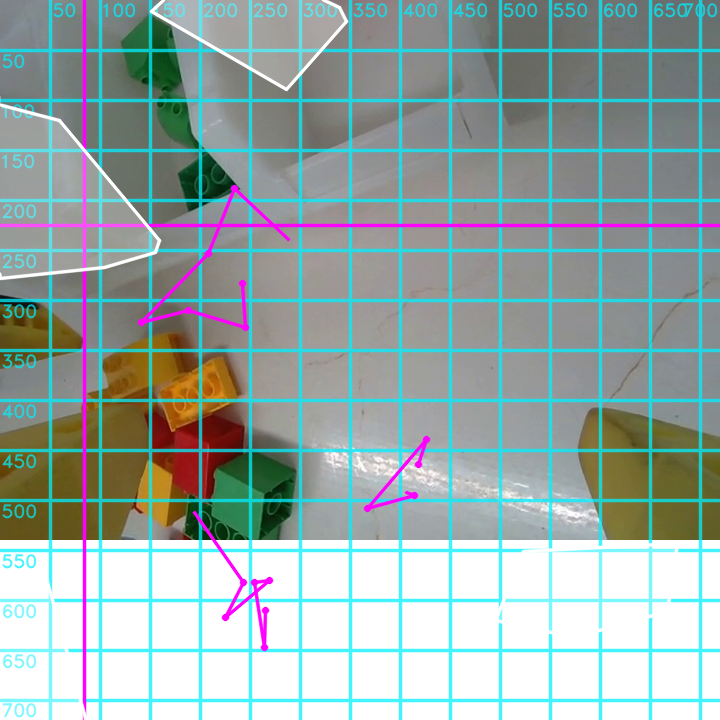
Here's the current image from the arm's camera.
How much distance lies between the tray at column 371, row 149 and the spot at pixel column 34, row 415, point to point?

roughly 0.443 m

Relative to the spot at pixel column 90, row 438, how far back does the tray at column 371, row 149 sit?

roughly 0.127 m

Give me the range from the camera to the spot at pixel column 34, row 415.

roughly 0.430 m

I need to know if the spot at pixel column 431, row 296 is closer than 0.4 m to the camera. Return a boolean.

true

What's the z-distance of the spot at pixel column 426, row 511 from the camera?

roughly 0.236 m

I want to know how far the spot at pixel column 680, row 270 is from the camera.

roughly 0.182 m

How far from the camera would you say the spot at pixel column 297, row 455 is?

roughly 0.277 m

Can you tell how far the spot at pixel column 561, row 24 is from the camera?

roughly 0.203 m

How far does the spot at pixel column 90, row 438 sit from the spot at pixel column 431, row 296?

roughly 0.180 m

